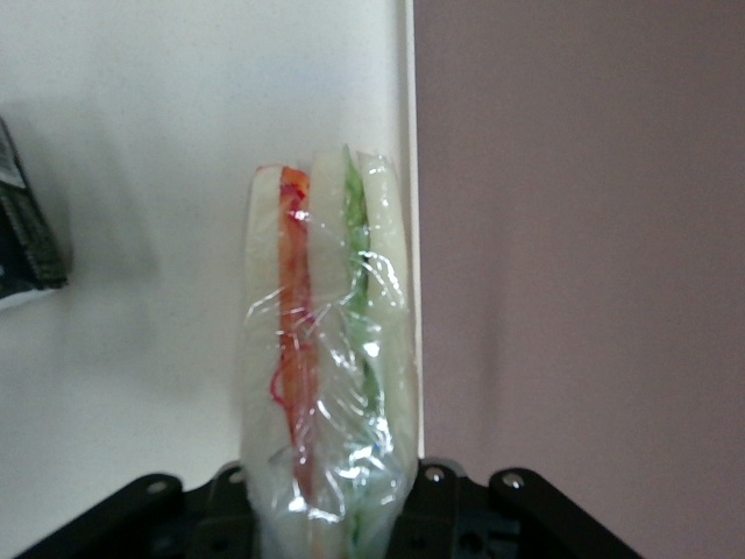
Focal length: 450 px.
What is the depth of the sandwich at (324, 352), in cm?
12.6
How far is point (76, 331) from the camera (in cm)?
17.4
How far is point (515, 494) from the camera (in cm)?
10.0
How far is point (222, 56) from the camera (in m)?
0.182
